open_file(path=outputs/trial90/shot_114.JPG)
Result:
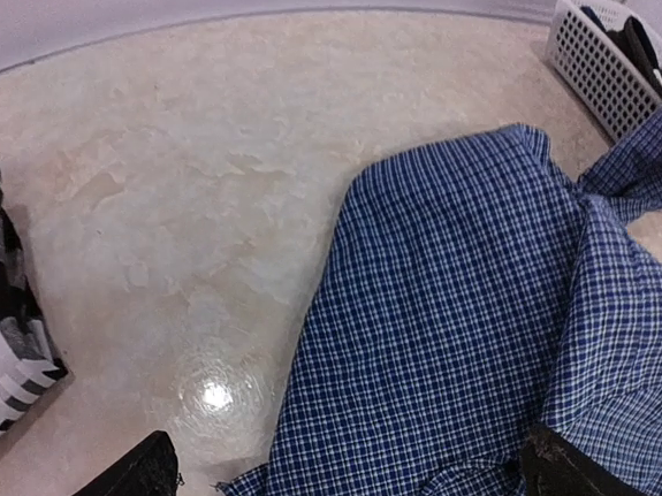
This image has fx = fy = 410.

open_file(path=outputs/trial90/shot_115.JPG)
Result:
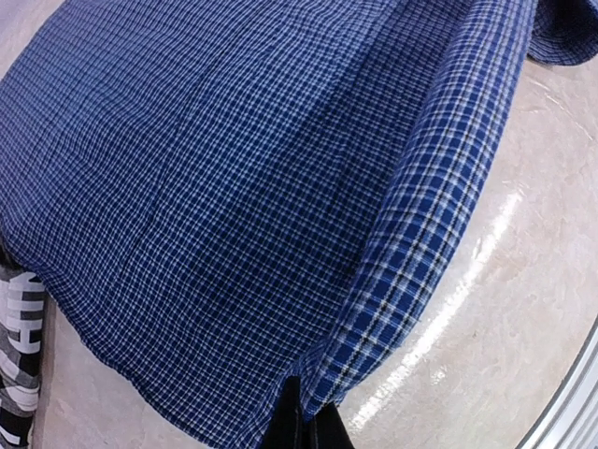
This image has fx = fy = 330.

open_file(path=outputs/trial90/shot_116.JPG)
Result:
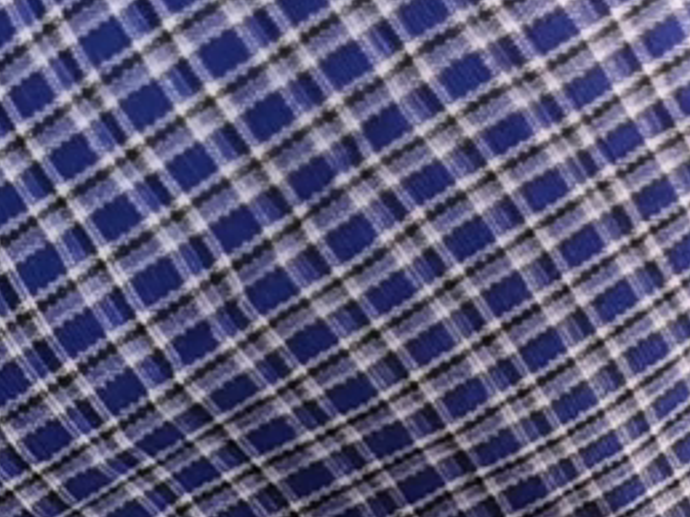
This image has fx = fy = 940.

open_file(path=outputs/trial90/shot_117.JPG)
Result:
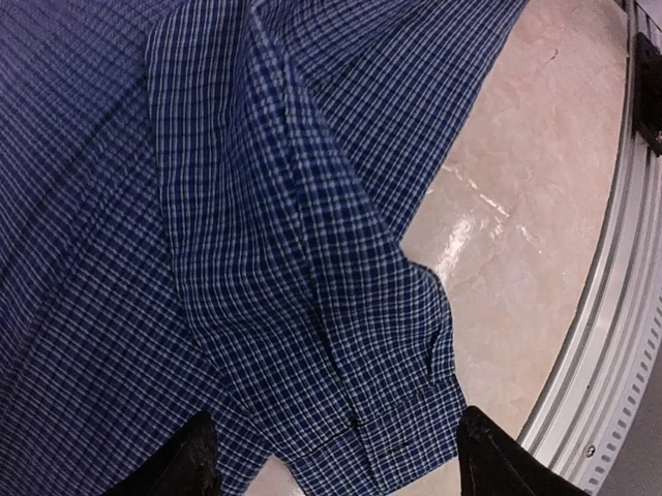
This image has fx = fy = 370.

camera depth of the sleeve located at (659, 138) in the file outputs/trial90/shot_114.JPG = 0.28 meters
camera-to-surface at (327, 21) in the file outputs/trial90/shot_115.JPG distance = 0.22 meters
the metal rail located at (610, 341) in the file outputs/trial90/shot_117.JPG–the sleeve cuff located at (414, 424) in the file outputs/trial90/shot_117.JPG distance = 0.18 meters
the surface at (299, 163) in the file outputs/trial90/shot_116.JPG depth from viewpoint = 0.09 meters
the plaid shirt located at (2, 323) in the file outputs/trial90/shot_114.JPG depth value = 0.16 meters
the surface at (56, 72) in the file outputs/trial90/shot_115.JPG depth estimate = 0.23 meters
